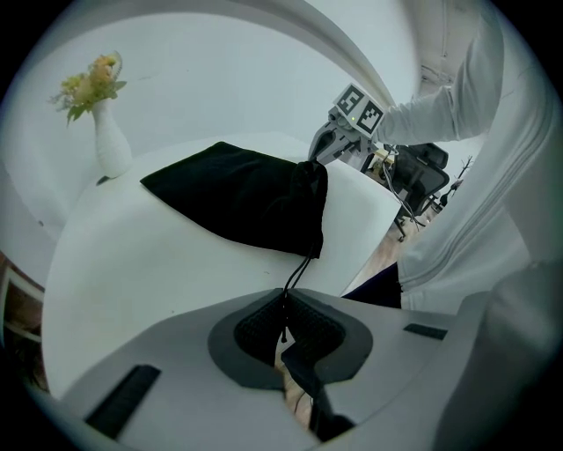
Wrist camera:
bag in frame	yep
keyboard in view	nope
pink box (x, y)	pink box not found
